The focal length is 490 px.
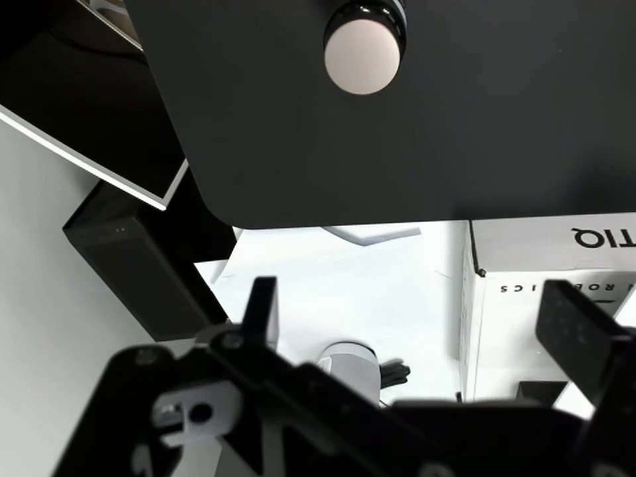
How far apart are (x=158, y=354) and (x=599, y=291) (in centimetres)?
53.1

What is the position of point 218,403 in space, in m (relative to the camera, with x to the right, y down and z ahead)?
(-0.023, 0.039, 0.114)

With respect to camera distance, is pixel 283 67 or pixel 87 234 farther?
pixel 87 234

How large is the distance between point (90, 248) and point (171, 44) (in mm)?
767

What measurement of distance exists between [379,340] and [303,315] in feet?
0.43

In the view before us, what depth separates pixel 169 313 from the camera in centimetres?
125.9

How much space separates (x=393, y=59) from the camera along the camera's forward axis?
34.5 centimetres

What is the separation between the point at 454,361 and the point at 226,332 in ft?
2.46

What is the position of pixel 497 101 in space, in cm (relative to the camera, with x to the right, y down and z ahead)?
(17.7, -13.6, 48.1)

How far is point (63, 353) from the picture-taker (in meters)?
1.14

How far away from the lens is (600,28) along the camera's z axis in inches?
16.72

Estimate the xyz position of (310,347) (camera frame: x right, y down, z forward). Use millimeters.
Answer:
(-13, 185, 824)

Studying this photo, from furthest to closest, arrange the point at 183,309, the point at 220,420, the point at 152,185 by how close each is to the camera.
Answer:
the point at 183,309 → the point at 152,185 → the point at 220,420

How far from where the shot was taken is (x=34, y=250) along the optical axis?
1.06 m

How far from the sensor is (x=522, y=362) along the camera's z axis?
61.8cm

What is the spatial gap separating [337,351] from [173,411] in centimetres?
71.1

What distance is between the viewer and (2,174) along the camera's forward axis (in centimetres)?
98.6

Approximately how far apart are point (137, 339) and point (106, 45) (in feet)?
2.51

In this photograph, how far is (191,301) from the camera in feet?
3.97

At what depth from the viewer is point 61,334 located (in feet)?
3.70

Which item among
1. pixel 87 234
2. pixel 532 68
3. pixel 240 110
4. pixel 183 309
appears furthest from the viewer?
pixel 183 309

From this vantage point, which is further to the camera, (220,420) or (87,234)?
(87,234)

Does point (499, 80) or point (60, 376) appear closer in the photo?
point (499, 80)
